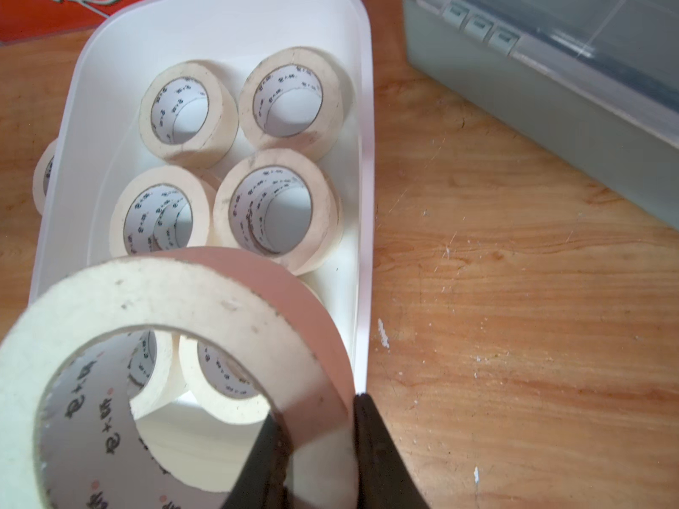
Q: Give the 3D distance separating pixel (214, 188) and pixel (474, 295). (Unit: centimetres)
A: Roughly 28.6 cm in a straight line.
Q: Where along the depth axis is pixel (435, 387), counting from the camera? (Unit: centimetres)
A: Its depth is about 28.9 cm.
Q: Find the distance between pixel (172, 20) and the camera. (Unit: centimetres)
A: I'd say 30.4 cm.
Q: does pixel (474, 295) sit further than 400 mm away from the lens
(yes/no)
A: No.
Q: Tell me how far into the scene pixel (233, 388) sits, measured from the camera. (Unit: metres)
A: The camera is 0.254 m from pixel (233, 388).
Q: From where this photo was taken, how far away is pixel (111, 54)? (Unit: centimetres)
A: Roughly 30.7 cm.
